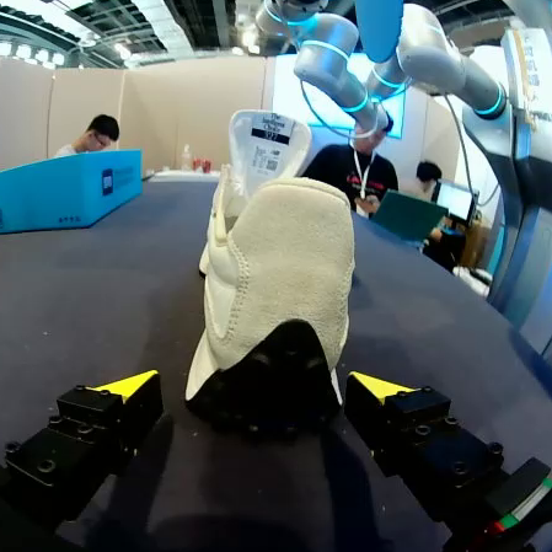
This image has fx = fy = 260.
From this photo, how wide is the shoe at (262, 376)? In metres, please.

0.07 metres

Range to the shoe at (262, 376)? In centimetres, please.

10 centimetres

